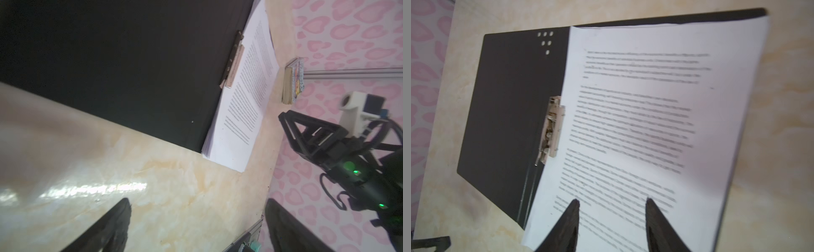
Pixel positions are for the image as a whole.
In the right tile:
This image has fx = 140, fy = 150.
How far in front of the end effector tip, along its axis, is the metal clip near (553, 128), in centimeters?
13.1
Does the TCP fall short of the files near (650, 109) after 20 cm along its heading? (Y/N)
N
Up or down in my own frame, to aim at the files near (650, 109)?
up
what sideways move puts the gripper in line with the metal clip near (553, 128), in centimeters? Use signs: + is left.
+8.6
